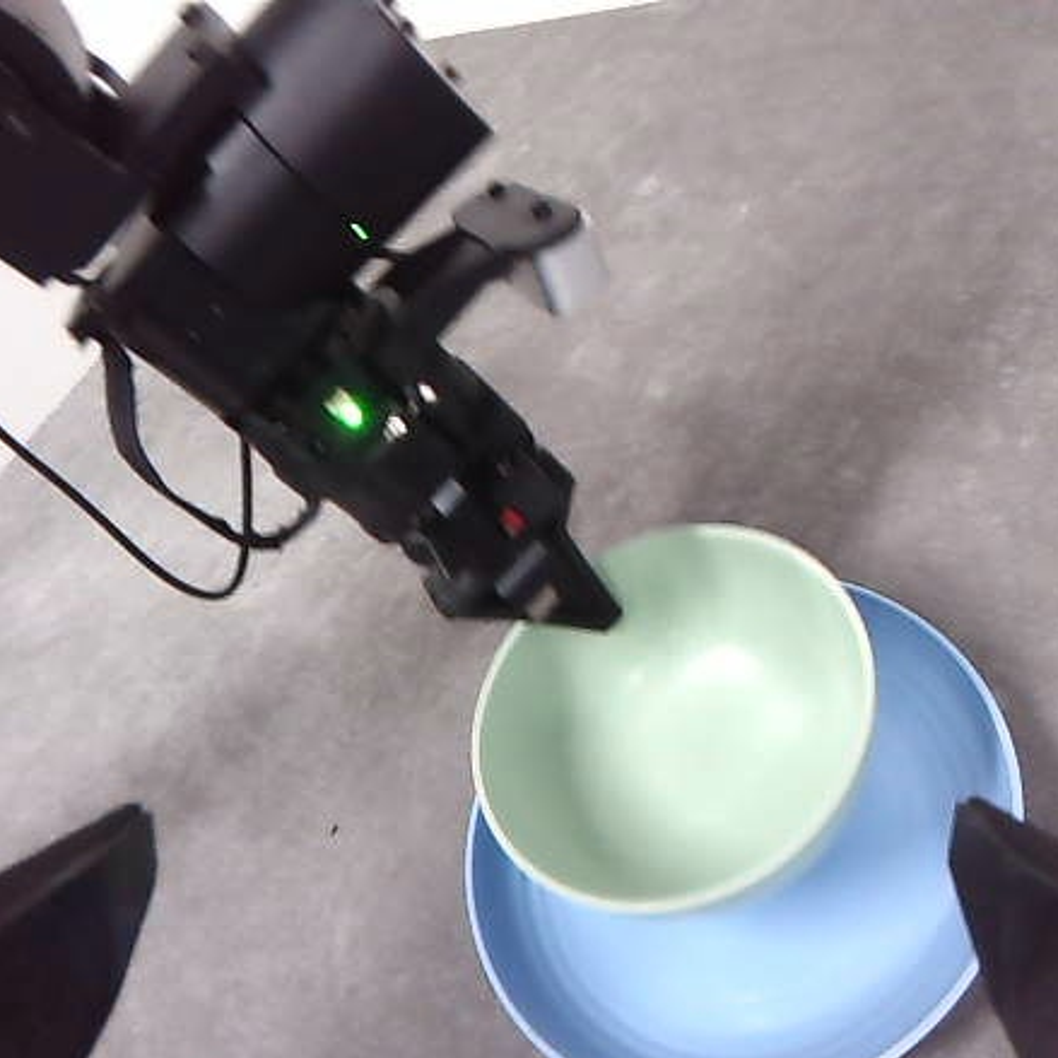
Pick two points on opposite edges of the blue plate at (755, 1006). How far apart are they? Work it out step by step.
Physical span: about 18.5 cm
Edge pixels: (523, 1030), (1011, 742)
Span in pixels = sqrt((1011 - 523)^2 + (1030 - 742)^2) = 567 px
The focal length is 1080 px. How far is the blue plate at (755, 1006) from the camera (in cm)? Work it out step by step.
Distance from the camera = focal length * physical span / span in pixels = 1080 * 18.5 / 567 = 35.2 cm
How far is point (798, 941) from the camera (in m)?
0.365
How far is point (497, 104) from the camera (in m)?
0.819
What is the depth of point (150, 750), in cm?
56.8
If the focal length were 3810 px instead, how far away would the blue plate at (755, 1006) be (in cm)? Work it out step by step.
Distance from the camera = focal length * physical span / span in pixels = 3810 * 18.5 / 567 = 124.3 cm
